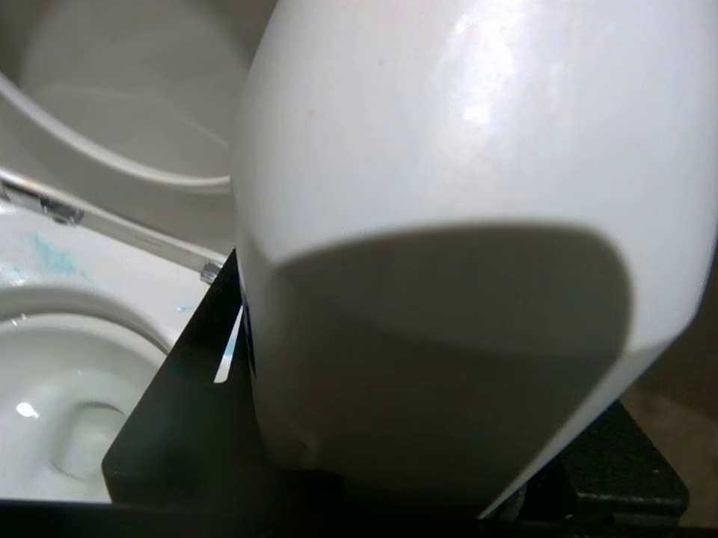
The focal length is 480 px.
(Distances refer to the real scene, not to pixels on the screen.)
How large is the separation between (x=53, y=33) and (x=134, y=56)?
54 millimetres

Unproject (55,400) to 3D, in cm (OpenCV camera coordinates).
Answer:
(-30.6, 13.3, 46.1)

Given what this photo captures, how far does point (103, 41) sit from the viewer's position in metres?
0.272

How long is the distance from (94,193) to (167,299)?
105 millimetres

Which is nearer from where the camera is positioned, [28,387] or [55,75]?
[55,75]

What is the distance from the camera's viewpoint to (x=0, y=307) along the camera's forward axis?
0.381 m

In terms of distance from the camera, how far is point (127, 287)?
1.324 feet

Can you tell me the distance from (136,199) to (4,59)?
0.121 meters

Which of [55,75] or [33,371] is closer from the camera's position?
[55,75]

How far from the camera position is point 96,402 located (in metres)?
0.475

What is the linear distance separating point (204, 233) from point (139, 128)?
0.097m

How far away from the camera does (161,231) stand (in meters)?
0.391

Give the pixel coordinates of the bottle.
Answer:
[480,149]

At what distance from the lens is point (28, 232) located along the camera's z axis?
385mm

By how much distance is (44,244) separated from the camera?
387 millimetres

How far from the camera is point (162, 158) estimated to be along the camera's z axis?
32.4cm

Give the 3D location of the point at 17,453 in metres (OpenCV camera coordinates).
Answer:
(-0.324, 0.175, 0.430)
